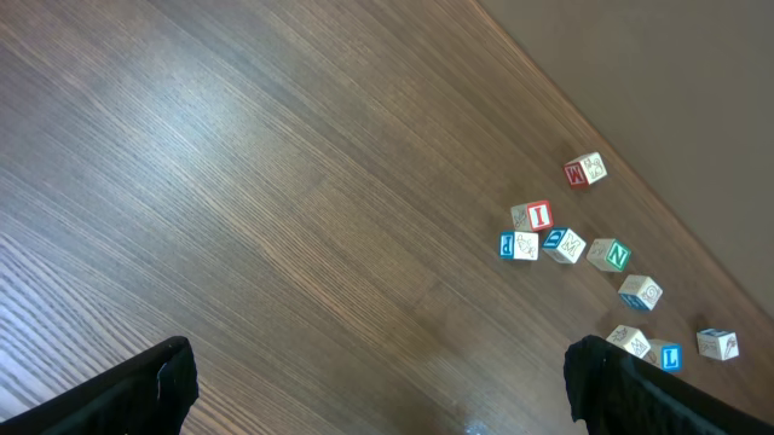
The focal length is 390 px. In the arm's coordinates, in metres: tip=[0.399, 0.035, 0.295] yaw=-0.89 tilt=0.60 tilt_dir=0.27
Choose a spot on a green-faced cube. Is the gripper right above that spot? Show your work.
Green-faced cube: pixel (608, 255)
Going straight down, the gripper lands at: (303, 276)
Error right in the picture ~ 0.349 m
Error up in the picture ~ 0.026 m
Picture right, in the arm's axes = (cos(yaw), sin(yaw)) = (cos(-0.89), sin(-0.89)) = (0.629, -0.777)
Picture up, in the arm's axes = (-sin(yaw), cos(yaw)) = (0.777, 0.629)
Move = error right * picture right + error up * picture up = 0.349 * (0.629, -0.777) + 0.026 * (0.777, 0.629) = (0.240, -0.255) m
New position = tip + move = (0.399, 0.035) + (0.240, -0.255) = (0.639, -0.220) m
Length of the move = sqrt(0.240**2 + (-0.255)**2) = 0.350 m
Lined up (within 0.02 m)? 0.350 >= 0.02, so no
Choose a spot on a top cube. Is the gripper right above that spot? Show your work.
Top cube: pixel (584, 169)
Going straight down, the gripper lands at: (303, 276)
Error right in the picture ~ 0.317 m
Error up in the picture ~ 0.126 m
Picture right, in the arm's axes = (cos(yaw), sin(yaw)) = (cos(-0.89), sin(-0.89)) = (0.629, -0.777)
Picture up, in the arm's axes = (-sin(yaw), cos(yaw)) = (0.777, 0.629)
Move = error right * picture right + error up * picture up = 0.317 * (0.629, -0.777) + 0.126 * (0.777, 0.629) = (0.297, -0.167) m
New position = tip + move = (0.399, 0.035) + (0.297, -0.167) = (0.696, -0.132) m
Length of the move = sqrt(0.297**2 + (-0.167)**2) = 0.341 m
Lined up (within 0.02 m)? 0.341 >= 0.02, so no
